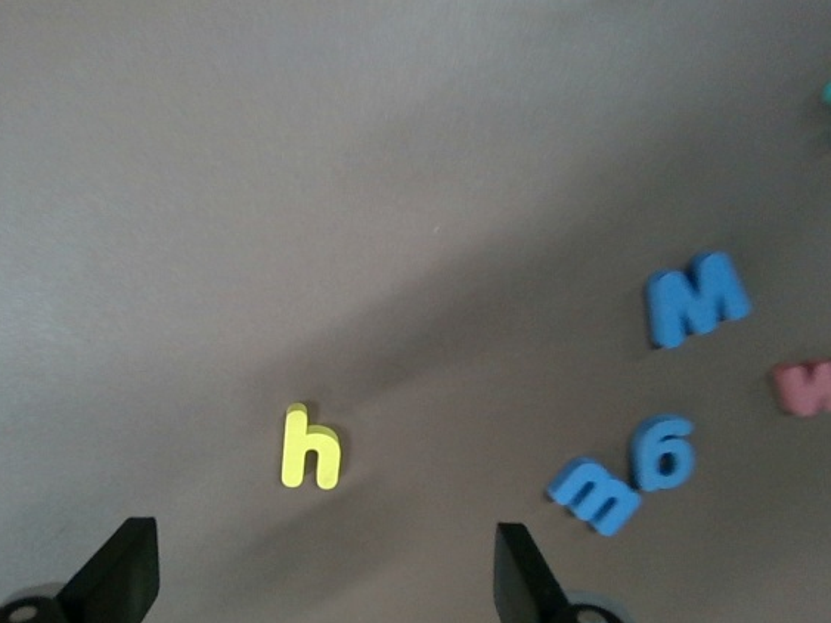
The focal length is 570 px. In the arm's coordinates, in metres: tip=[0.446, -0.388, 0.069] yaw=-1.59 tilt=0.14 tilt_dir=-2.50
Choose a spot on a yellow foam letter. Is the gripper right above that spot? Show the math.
Yellow foam letter: pixel (301, 437)
Going straight down, the gripper lands at: (323, 452)
Gap right in the picture ≈ -0.008 m
Gap up in the picture ≈ 0.007 m
Picture right, in the arm's axes = (cos(yaw), sin(yaw)) = (cos(-1.59), sin(-1.59)) = (-0.019, -1.000)
Picture up, in the arm's axes = (-sin(yaw), cos(yaw)) = (1.000, -0.019)
Move = gap right · picture right + gap up · picture up = -0.008 · (-0.019, -1.000) + 0.007 · (1.000, -0.019) = (0.007, 0.008) m
Target = tip + move = (0.446, -0.388) + (0.007, 0.008) = (0.453, -0.380) m
Distance to move = √(0.007² + 0.008²) = 0.011 m
Lined up (within 0.02 m)? 0.011 < 0.02, so yes
